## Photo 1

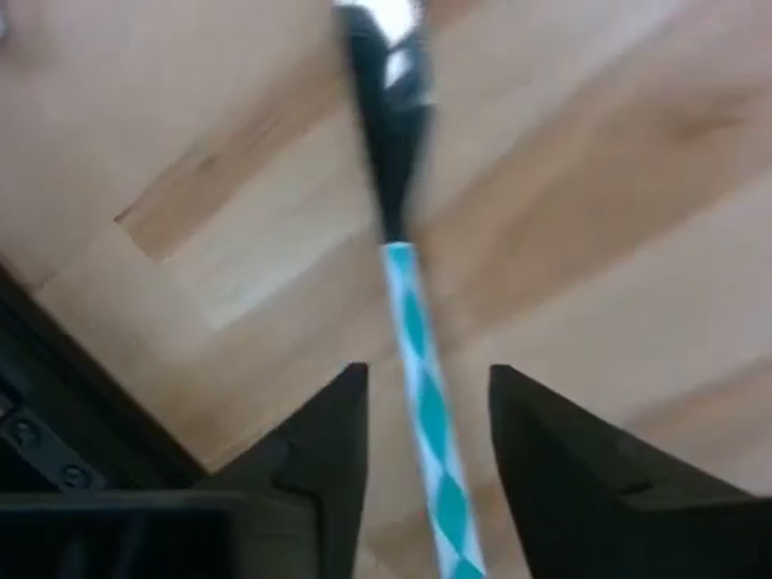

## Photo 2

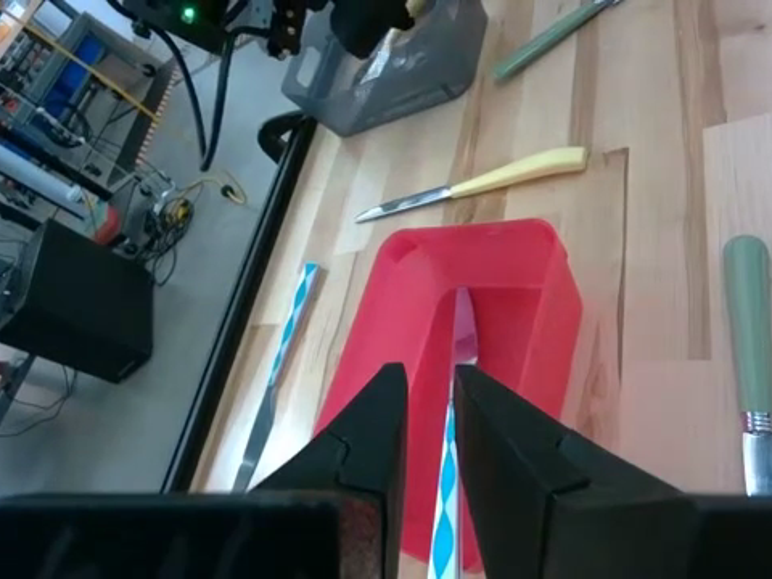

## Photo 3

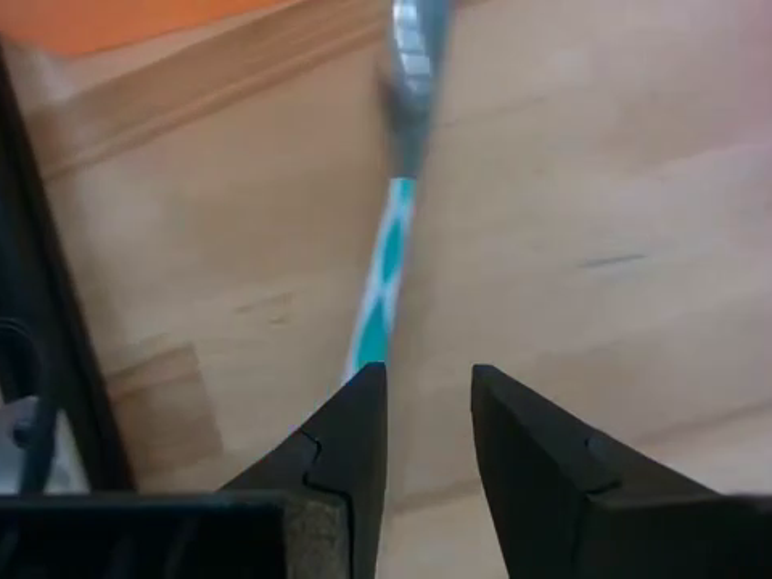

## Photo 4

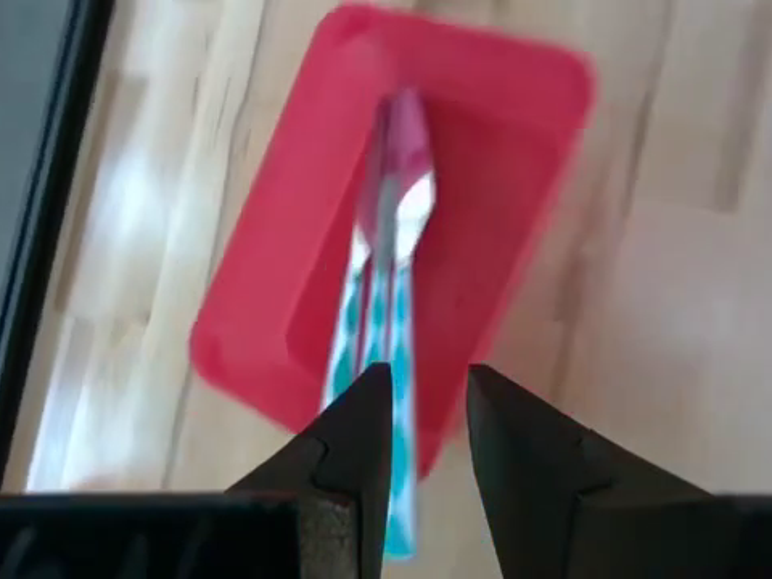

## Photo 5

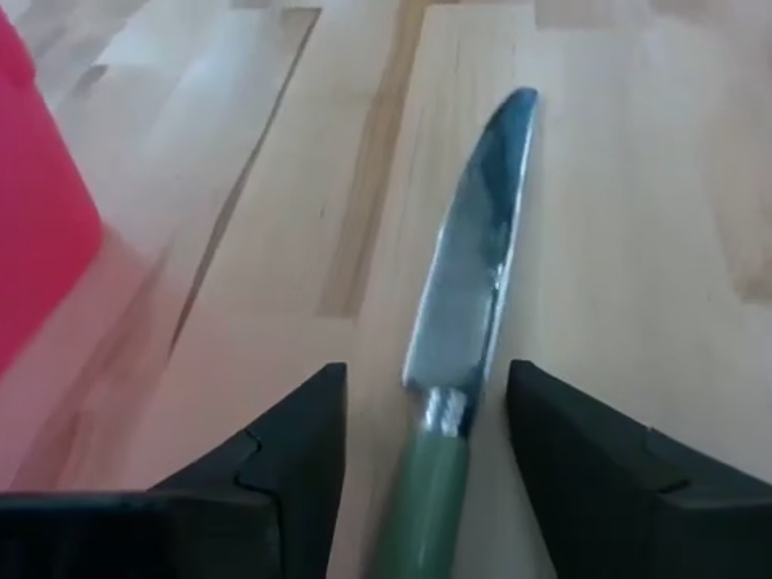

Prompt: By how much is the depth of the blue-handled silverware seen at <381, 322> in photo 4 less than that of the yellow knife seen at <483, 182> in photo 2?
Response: 7.1 in

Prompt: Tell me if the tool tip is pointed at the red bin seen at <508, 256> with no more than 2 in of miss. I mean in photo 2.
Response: no

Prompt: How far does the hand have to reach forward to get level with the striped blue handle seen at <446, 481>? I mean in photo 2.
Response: 4.3 in

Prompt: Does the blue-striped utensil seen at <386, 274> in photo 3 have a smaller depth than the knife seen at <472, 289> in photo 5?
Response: no

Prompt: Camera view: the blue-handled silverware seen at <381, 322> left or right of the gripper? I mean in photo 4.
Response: left

